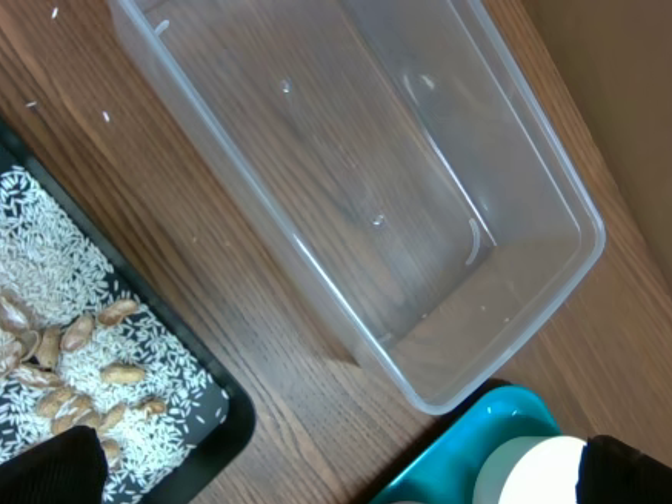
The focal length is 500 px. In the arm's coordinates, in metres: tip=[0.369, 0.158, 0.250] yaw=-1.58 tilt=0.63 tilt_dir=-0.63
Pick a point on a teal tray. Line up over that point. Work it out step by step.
Teal tray: at (506, 415)
Spot straight below the gripper: (189, 343)
Error right in the picture ≈ 0.260 m
Error up in the picture ≈ -0.067 m
Picture right, in the arm's axes = (cos(yaw), sin(yaw)) = (cos(-1.58), sin(-1.58)) = (-0.009, -1.000)
Picture up, in the arm's axes = (-sin(yaw), cos(yaw)) = (1.000, -0.009)
Move = error right × picture right + error up × picture up = 0.260 × (-0.009, -1.000) + (-0.067) × (1.000, -0.009) = (-0.069, -0.259) m
Target = tip + move = (0.369, 0.158) + (-0.069, -0.259) = (0.300, -0.101) m
Distance to move = √((-0.069)² + (-0.259)²) = 0.268 m
Lined up before the move (within 0.02 m)? 0.268 ≥ 0.02, so no
